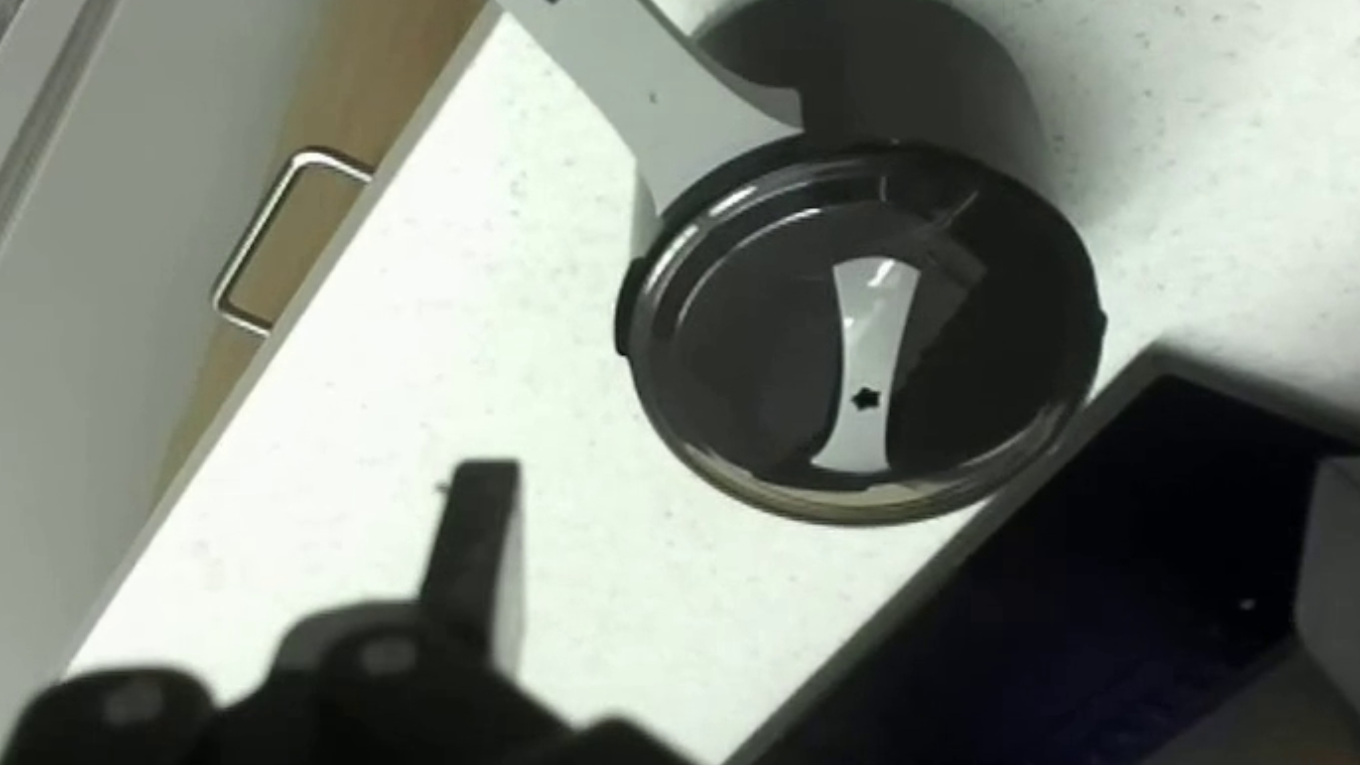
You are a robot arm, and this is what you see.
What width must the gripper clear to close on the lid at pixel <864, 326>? 0.114 m
